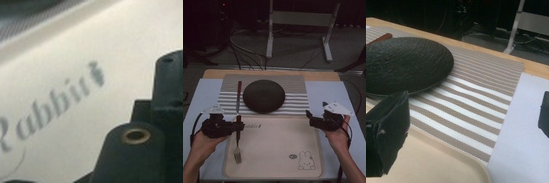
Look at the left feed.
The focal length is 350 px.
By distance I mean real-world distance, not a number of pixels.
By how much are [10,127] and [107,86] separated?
0.220 feet

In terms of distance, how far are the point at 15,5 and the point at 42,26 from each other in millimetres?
22

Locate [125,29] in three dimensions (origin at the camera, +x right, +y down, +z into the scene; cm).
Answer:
(2.7, -4.8, 27.7)

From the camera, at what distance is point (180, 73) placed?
94 millimetres

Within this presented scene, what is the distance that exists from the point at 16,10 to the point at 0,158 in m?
0.11

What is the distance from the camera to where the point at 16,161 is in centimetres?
21.5

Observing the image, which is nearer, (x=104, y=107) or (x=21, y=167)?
(x=21, y=167)

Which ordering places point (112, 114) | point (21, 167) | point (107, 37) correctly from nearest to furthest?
point (21, 167), point (112, 114), point (107, 37)

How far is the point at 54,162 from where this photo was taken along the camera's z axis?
0.22m

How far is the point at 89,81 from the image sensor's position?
9.77 inches

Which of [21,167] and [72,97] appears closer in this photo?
[21,167]

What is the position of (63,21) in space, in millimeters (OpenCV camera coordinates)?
(-19, -50, 261)

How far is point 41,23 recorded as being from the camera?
0.27m

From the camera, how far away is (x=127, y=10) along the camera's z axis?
288mm

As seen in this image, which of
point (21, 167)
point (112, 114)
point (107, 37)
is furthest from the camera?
point (107, 37)

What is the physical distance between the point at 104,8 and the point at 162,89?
0.21 metres

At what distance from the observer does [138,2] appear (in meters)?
0.29

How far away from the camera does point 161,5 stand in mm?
299

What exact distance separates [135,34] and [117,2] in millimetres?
33

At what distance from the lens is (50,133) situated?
226mm

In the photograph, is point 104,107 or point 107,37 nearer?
point 104,107

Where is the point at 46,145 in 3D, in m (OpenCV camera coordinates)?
(-0.025, 0.031, 0.222)

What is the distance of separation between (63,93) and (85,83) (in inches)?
0.63
